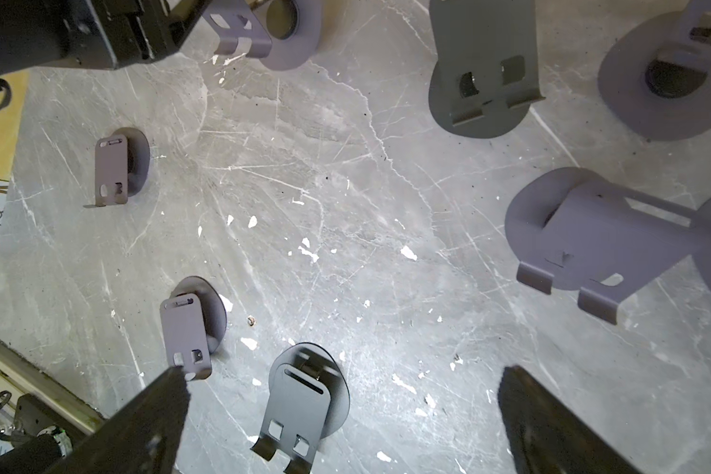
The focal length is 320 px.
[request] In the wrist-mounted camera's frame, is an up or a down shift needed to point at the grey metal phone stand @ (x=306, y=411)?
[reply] Direction: down.
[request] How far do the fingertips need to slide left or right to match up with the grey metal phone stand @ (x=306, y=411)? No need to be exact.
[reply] Estimate: 3 cm to the left.
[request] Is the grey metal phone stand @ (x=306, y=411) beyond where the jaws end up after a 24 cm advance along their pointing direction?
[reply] No
